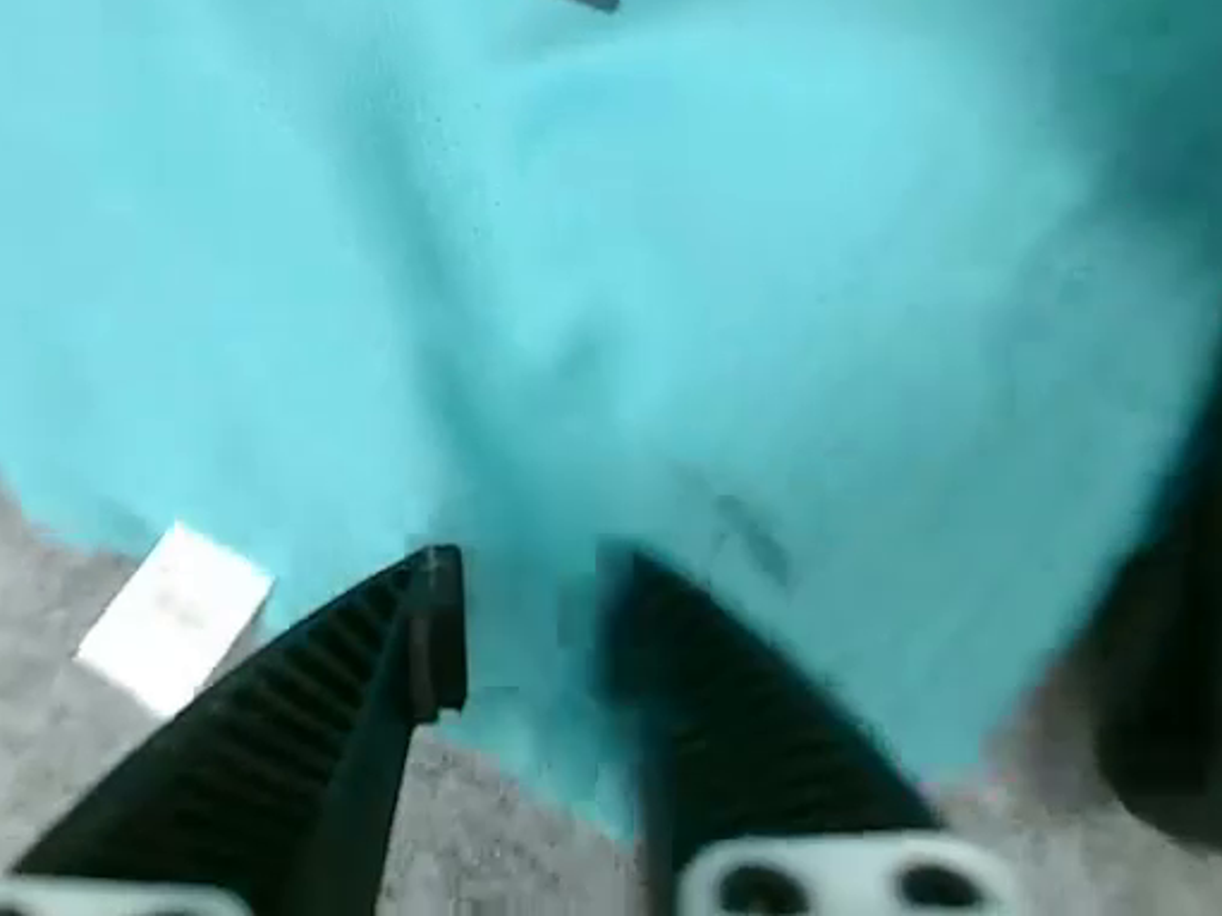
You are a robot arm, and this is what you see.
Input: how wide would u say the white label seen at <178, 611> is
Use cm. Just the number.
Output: 1.7
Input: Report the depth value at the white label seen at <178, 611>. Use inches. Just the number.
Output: 5.9
